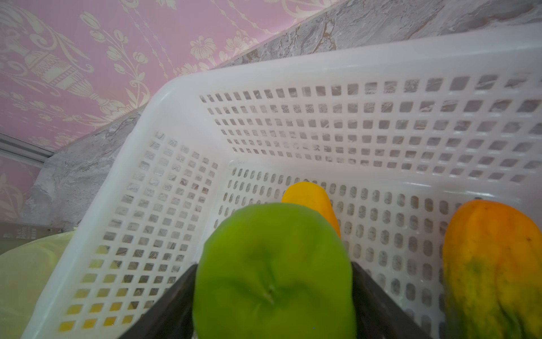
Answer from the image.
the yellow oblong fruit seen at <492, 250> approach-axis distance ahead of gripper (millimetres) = 7
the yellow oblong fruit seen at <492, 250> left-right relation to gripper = right
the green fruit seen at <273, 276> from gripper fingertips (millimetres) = 28
